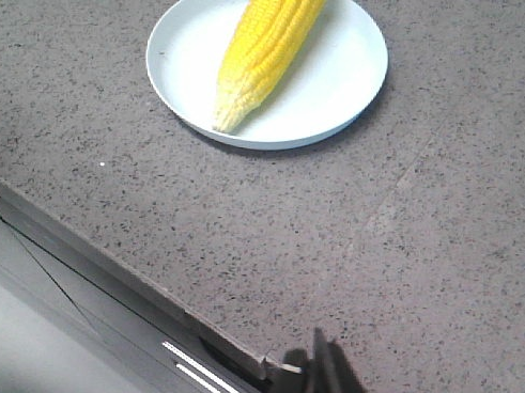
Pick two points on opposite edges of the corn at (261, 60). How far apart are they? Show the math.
Physical size ≈ 4.2 cm
Edges: (230, 44), (283, 72)
Size in pixels = √((283 - 230)² + (72 - 44)²) = 60 px
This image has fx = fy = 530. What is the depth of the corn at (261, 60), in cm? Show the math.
Distance = focal length · physical size / size in pixels = 530 · 4.2 / 60 = 37.1 cm
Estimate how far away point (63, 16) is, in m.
0.445
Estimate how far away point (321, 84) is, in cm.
41.5
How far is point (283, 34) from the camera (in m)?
0.385
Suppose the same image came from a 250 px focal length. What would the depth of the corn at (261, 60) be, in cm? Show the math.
Distance = focal length · physical size / size in pixels = 250 · 4.2 / 60 = 17.5 cm
